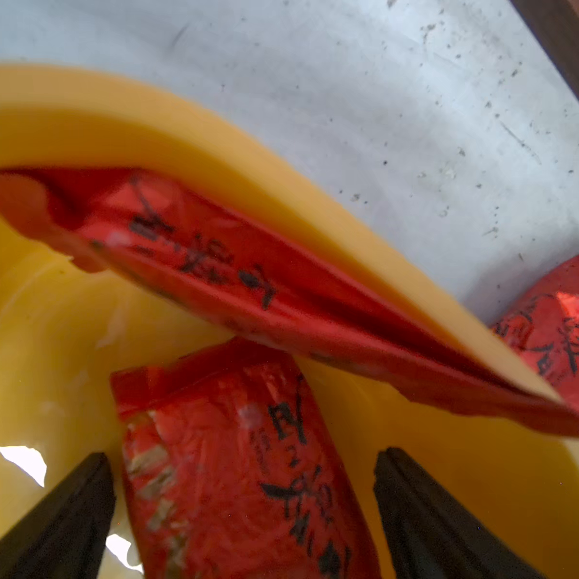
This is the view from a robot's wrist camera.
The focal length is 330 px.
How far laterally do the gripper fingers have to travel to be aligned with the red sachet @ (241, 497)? left 0.1 centimeters
